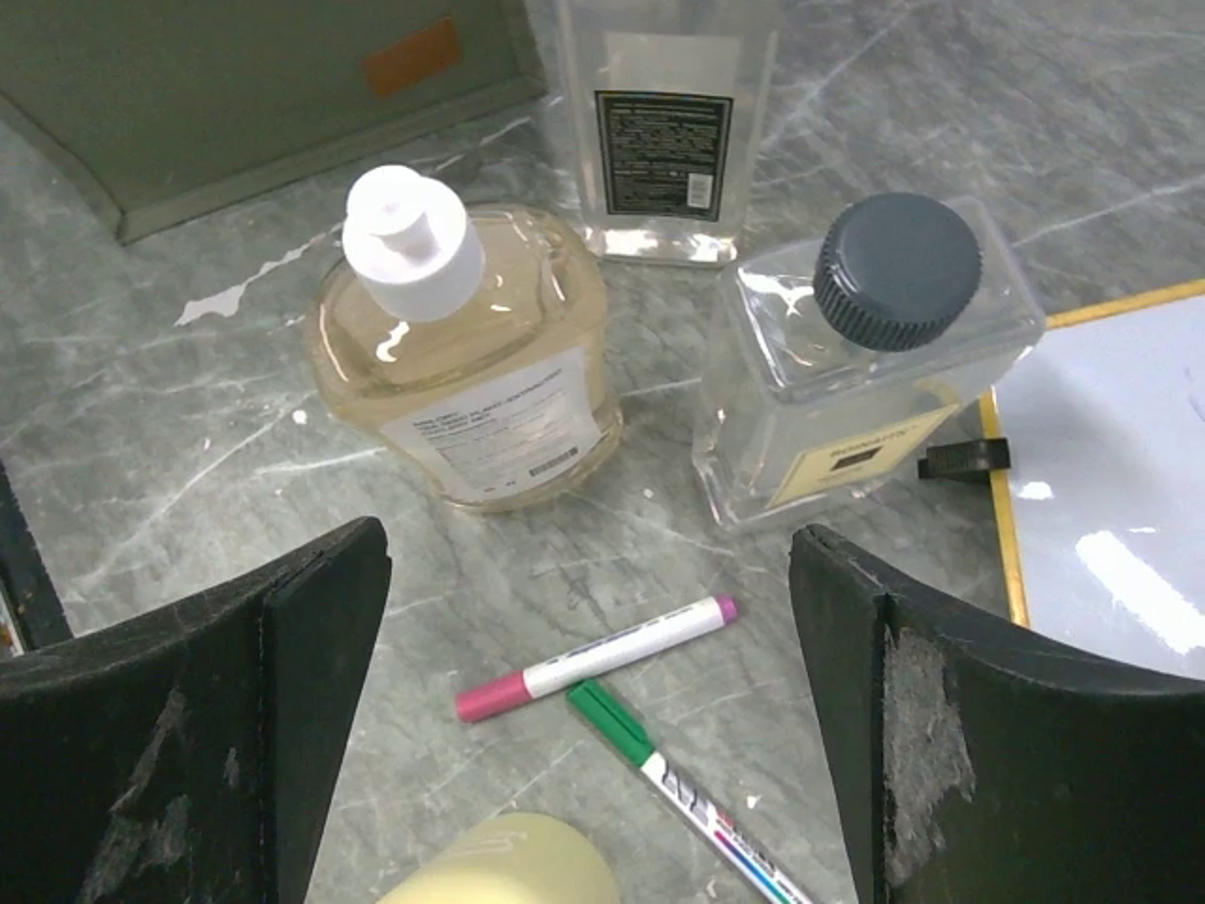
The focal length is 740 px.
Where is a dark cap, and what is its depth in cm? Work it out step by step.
Position in the image: (900, 262)
Opposite edges: (861, 343), (932, 200)
Span in pixels = sqrt((932 - 861)^2 + (343 - 200)^2) = 160 px
Actual span ≈ 3.7 cm
Depth = focal length * actual span / span in pixels = 740 * 3.7 / 160 = 17.1 cm
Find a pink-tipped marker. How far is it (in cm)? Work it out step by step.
Position in the image: (705, 616)
Opposite edges: (459, 711), (734, 604)
Span in pixels = sqrt((734 - 459)^2 + (711 - 604)^2) = 295 px
Actual span ≈ 12.2 cm
Depth = focal length * actual span / span in pixels = 740 * 12.2 / 295 = 30.6 cm
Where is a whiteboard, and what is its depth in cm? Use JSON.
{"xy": [1102, 409], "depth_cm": 28.5}
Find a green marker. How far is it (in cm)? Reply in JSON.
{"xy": [595, 705], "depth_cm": 29.9}
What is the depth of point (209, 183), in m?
0.392
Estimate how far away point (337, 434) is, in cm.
35.3
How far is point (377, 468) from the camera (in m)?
0.347
